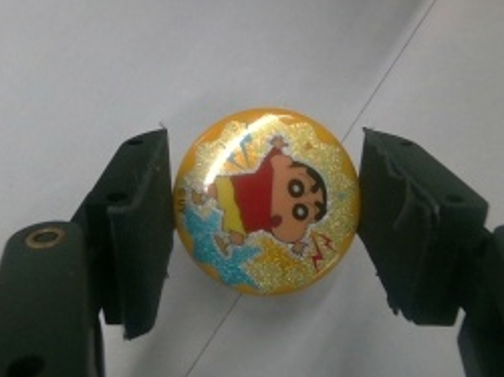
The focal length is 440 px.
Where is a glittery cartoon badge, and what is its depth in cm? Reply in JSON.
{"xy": [267, 202], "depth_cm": 9.2}
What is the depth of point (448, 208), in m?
0.07
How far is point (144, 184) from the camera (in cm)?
8.4
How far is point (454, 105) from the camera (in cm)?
14.1
